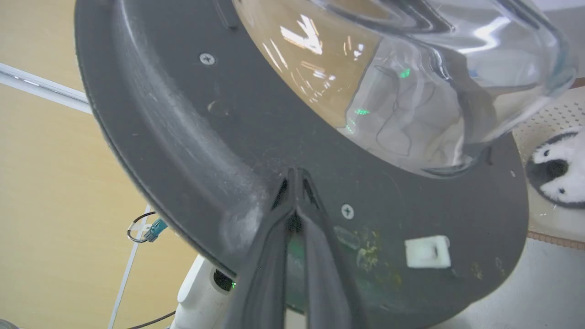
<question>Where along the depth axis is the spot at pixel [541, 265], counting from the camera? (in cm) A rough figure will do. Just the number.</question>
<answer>39</answer>
